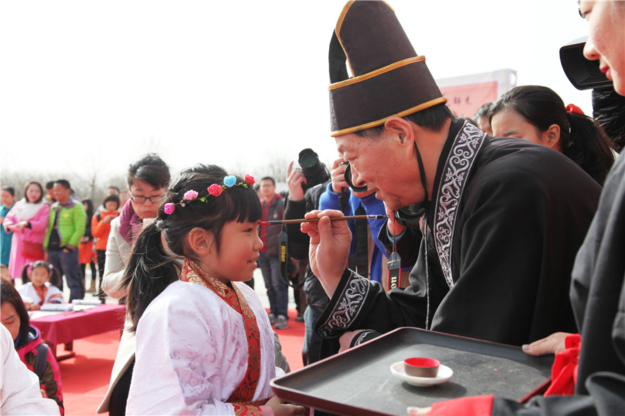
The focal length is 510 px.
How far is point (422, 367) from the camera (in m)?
1.063
